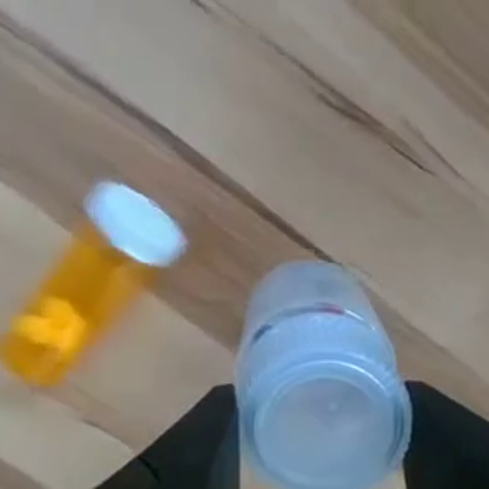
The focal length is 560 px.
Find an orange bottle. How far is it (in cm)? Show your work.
Location: (90, 282)
Edge pixels: (13, 371), (153, 202)
Span in the image = sqrt((153 - 13)^2 + (371 - 202)^2) = 219 px
Real span ≈ 6.9 cm
Depth = focal length * real span / span in the image = 560 * 6.9 / 219 = 17.6 cm
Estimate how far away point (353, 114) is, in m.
0.159
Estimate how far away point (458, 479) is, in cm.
7.6
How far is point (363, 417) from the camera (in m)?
0.095
